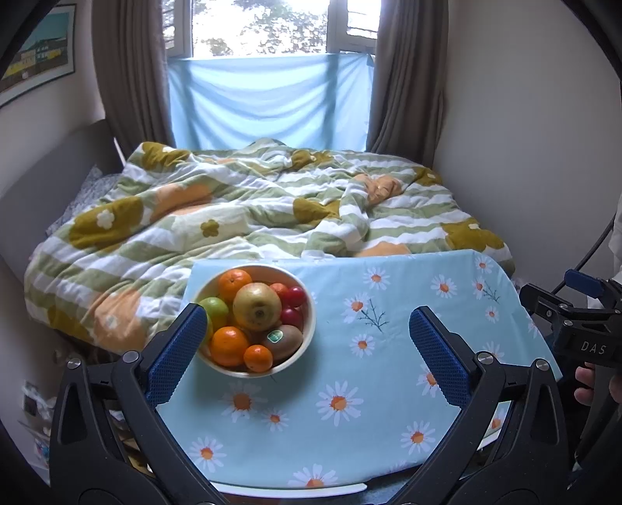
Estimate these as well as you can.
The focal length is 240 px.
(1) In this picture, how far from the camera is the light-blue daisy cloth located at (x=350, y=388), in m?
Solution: It's roughly 0.285 meters from the lens.
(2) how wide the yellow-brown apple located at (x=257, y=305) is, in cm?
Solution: Around 7.0 centimeters across.
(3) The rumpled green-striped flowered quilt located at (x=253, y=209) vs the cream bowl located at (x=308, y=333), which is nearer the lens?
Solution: The cream bowl sits closer.
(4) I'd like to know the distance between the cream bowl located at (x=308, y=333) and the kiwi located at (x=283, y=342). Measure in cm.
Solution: About 3.9 centimeters, straight-line.
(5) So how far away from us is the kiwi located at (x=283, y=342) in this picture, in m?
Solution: It's 0.298 meters away.
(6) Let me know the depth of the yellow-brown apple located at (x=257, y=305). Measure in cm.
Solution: 30.3 centimeters.
